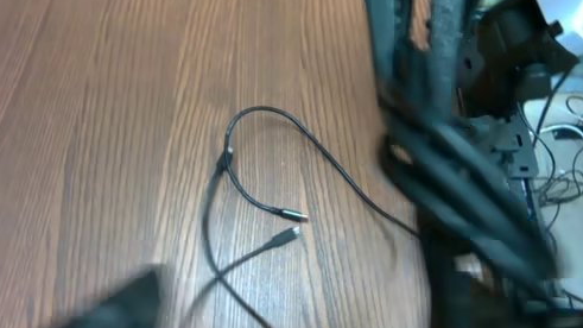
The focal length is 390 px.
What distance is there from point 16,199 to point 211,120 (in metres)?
0.239

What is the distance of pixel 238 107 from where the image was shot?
49.8 centimetres

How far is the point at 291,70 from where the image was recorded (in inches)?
20.27

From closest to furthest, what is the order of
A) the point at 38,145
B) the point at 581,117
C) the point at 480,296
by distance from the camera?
1. the point at 480,296
2. the point at 38,145
3. the point at 581,117

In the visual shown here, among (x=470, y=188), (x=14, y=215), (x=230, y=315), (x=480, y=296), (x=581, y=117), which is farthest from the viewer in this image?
(x=581, y=117)

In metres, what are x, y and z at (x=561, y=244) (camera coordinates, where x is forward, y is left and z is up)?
(1.237, -0.908, -0.271)

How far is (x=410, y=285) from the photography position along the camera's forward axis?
404mm

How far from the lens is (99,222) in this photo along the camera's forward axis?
45.1 cm

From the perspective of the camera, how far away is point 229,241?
43.4 cm

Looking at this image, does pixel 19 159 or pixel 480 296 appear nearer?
pixel 480 296

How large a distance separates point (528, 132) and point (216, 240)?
0.378 meters

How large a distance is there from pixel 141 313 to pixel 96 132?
1.547ft

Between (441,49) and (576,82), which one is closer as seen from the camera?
(441,49)

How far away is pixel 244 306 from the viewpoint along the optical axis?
40.8 cm

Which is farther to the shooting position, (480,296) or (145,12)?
(145,12)

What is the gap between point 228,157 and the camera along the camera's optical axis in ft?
1.546

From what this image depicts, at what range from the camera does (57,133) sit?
49.8 centimetres

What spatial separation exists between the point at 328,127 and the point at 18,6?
0.492m

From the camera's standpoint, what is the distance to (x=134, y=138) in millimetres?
489

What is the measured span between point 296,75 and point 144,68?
0.205 m

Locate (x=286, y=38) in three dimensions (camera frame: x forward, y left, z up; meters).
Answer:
(0.536, 0.006, 0.175)

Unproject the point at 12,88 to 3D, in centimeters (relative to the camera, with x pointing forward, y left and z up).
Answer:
(52.7, 36.5, 10.0)

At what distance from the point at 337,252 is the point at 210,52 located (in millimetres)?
316
